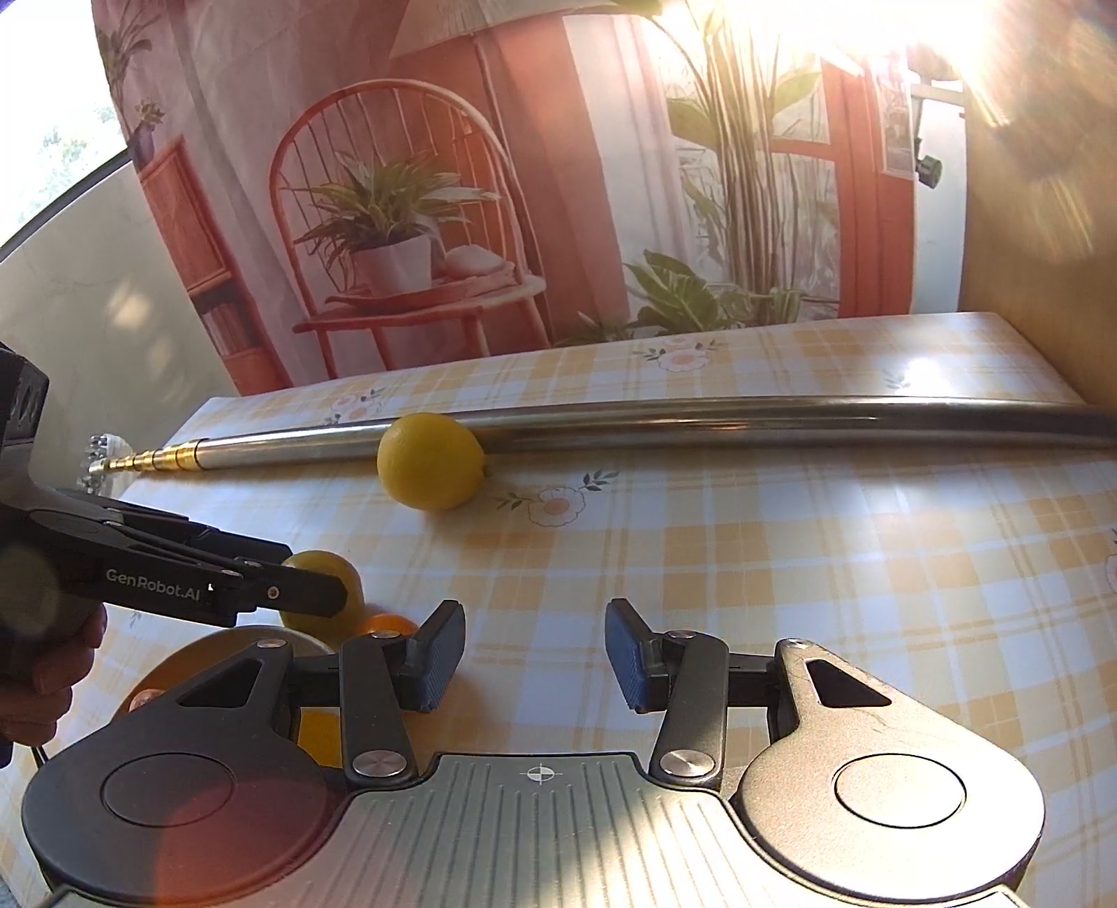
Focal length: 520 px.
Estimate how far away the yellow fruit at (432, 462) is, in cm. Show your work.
Real span ~ 6.0 cm
Opposite edges: (377, 462), (484, 462)
Span in pixels = 484 - 377 = 107 px
Depth = focal length * real span / span in pixels = 520 * 6.0 / 107 = 29.2 cm
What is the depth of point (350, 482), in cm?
34.6
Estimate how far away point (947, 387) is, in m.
0.268
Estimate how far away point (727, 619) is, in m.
0.203
